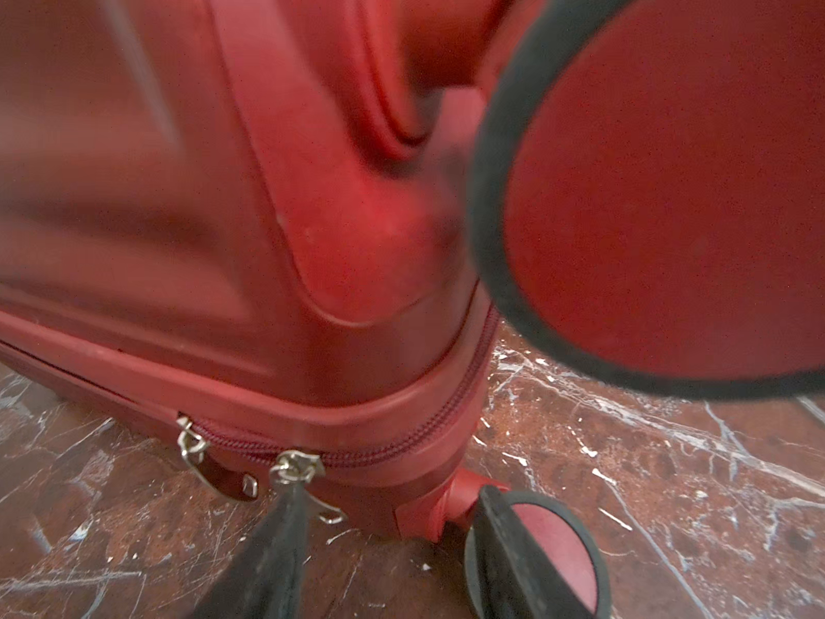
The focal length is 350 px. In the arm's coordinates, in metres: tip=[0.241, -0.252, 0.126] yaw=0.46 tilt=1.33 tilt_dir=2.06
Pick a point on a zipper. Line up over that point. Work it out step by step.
Zipper: pixel (263, 452)
Spot straight below the gripper: (421, 609)
Gap right in the image ≈ -0.037 m
Gap up in the image ≈ 0.011 m
Image right, in the arm's axes = (cos(yaw), sin(yaw)) = (cos(0.46), sin(0.46)) = (0.896, 0.444)
Image up, in the arm's axes = (-sin(yaw), cos(yaw)) = (-0.444, 0.896)
Move = gap right * image right + gap up * image up = -0.037 * (0.896, 0.444) + 0.011 * (-0.444, 0.896) = (-0.038, -0.007) m
New position = tip + move = (0.241, -0.252) + (-0.038, -0.007) = (0.203, -0.259) m
Distance to move = sqrt((-0.038)^2 + (-0.007)^2) = 0.039 m
Lined up before the move (within 0.02 m)? 0.039 >= 0.02, so no
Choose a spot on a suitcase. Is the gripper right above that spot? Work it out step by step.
Suitcase: pixel (228, 207)
Spot straight below the gripper: (421, 609)
Gap right in the image ≈ -0.017 m
Gap up in the image ≈ 0.013 m
Image right, in the arm's axes = (cos(yaw), sin(yaw)) = (cos(0.46), sin(0.46)) = (0.896, 0.444)
Image up, in the arm's axes = (-sin(yaw), cos(yaw)) = (-0.444, 0.896)
Move = gap right * image right + gap up * image up = -0.017 * (0.896, 0.444) + 0.013 * (-0.444, 0.896) = (-0.021, 0.004) m
New position = tip + move = (0.241, -0.252) + (-0.021, 0.004) = (0.220, -0.248) m
Distance to move = sqrt((-0.021)^2 + 0.004^2) = 0.021 m
Lined up (within 0.02 m)? 0.021 >= 0.02, so no
